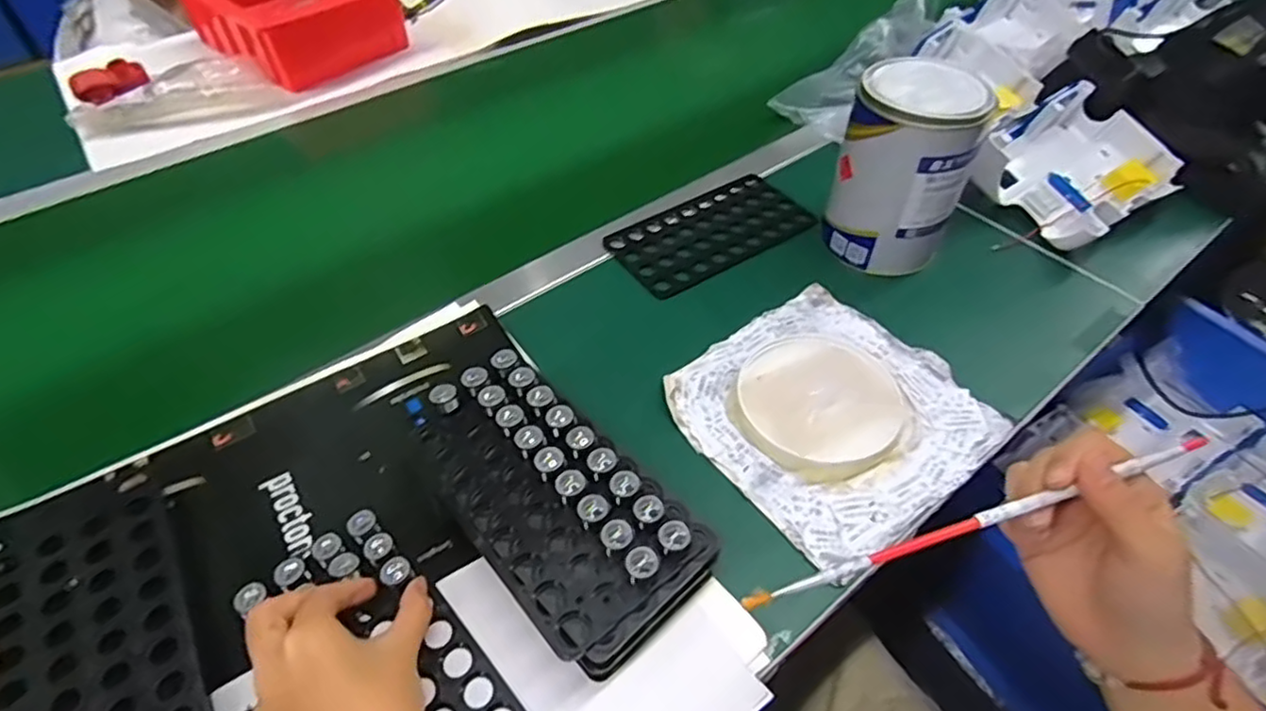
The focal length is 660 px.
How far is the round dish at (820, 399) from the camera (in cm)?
49.2
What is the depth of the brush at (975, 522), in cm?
31.4
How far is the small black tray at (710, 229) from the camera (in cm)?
64.5
